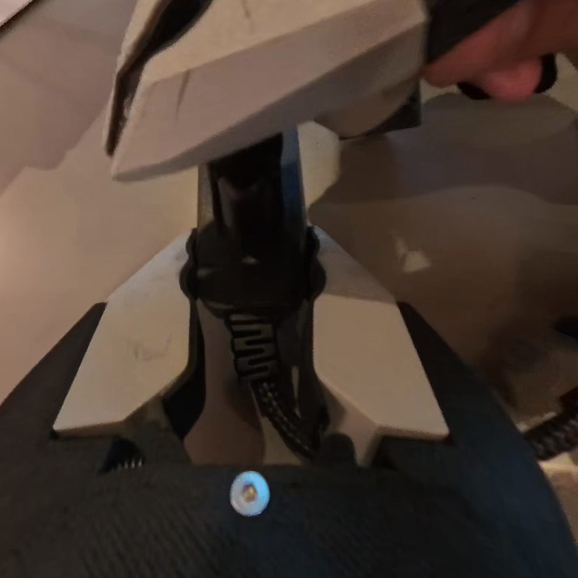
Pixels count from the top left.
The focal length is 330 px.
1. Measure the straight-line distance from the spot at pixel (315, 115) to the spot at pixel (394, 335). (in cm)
5.5cm.
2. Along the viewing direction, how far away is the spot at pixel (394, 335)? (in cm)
8.7cm.
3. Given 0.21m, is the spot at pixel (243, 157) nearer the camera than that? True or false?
True.
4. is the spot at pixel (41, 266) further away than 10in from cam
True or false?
False.
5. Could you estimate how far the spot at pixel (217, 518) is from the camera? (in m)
0.049m.
